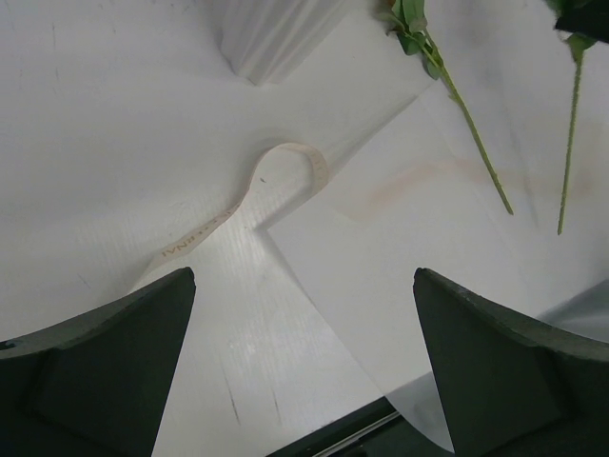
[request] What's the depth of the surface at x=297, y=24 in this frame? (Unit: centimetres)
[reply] 27.0 centimetres from the camera.
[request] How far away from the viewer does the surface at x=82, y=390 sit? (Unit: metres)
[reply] 0.077 metres from the camera.
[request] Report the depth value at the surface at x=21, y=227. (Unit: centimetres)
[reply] The camera is 29.2 centimetres from the surface at x=21, y=227.
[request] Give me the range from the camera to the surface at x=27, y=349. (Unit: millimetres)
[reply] The camera is 70 millimetres from the surface at x=27, y=349.
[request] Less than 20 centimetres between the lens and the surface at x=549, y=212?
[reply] Nope
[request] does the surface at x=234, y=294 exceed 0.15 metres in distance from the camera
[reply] Yep
